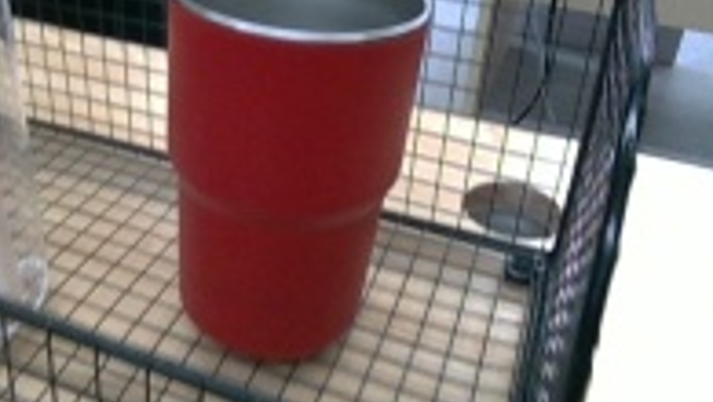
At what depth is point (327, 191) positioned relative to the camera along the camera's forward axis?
0.252 meters

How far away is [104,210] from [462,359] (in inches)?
7.05

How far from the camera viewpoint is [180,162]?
0.263 meters

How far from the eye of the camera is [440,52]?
79.06 inches

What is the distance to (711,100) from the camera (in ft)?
6.754

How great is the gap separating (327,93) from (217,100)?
0.034 m

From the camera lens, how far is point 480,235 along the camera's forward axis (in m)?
0.379

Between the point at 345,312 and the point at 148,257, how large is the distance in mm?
101

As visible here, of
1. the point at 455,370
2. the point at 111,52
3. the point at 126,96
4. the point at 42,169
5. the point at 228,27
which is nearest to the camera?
the point at 228,27

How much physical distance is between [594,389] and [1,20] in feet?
0.816

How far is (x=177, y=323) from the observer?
0.319 meters

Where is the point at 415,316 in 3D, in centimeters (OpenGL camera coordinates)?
(2.3, -4.7, -34.0)

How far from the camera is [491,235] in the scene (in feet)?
1.283

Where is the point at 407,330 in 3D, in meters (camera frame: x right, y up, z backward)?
(0.020, -0.051, -0.333)

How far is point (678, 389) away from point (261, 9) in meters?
0.214

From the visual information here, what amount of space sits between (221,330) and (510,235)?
0.159 meters

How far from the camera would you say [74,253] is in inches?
13.65

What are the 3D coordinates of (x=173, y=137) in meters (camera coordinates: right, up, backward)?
(-0.062, 0.022, -0.263)

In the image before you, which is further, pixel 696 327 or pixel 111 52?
pixel 111 52

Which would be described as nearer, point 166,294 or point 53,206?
point 166,294

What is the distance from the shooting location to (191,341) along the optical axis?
313 millimetres

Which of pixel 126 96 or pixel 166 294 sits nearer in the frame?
pixel 166 294

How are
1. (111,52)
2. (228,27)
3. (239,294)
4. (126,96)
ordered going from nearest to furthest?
1. (228,27)
2. (239,294)
3. (126,96)
4. (111,52)
